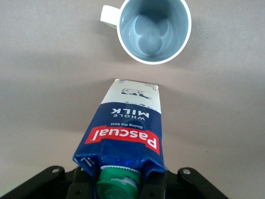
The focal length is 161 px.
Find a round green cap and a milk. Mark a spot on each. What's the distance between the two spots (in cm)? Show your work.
Round green cap: at (117, 180), depth ~ 9.5 cm
Milk: at (126, 132), depth ~ 11.9 cm
Difference across the image ~ 2.4 cm
Depth difference = 11.9 - 9.5 = 2.4 cm
Straight-line distance = sqrt(difference across the image**2 + depth difference**2) = sqrt(2.4**2 + 2.4**2) = 3.4 cm
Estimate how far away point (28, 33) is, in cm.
27.7
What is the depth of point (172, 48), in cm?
23.1
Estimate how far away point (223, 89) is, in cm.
28.2
